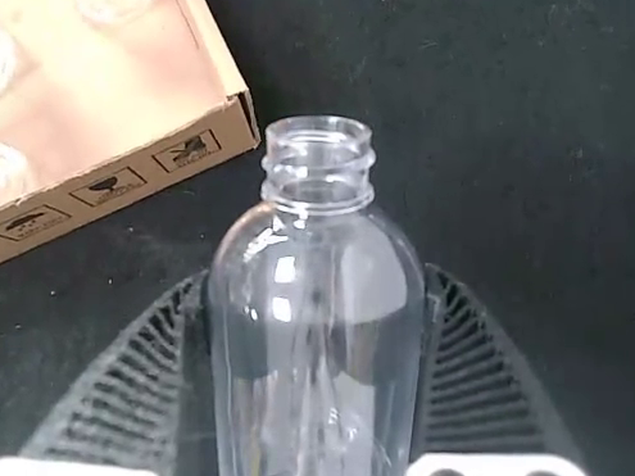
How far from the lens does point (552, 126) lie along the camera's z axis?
235mm

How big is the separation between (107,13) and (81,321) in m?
0.135

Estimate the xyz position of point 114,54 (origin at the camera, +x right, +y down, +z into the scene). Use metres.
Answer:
(-0.088, -0.080, 0.251)

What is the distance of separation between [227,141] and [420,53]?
9.1 centimetres

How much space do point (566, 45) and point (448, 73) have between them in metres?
0.050

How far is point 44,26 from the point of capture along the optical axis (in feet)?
0.836

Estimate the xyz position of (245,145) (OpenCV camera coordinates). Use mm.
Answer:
(-29, -37, 234)

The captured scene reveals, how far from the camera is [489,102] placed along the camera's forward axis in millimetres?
238

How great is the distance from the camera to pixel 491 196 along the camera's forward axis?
0.231m

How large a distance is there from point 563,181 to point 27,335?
0.220 m

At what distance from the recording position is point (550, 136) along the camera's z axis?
23.4 centimetres

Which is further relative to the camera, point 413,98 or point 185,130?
point 413,98

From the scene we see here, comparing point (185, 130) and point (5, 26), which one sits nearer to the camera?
point (185, 130)

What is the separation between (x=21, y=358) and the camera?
0.230m

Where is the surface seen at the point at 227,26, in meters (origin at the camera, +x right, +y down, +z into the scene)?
(-0.039, -0.093, 0.251)

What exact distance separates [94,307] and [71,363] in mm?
23

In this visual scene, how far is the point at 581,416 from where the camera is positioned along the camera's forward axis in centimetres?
21.6

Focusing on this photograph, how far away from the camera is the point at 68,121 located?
24.6 cm

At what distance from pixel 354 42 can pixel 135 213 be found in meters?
0.117

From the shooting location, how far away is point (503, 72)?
240 millimetres

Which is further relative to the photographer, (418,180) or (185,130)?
(418,180)
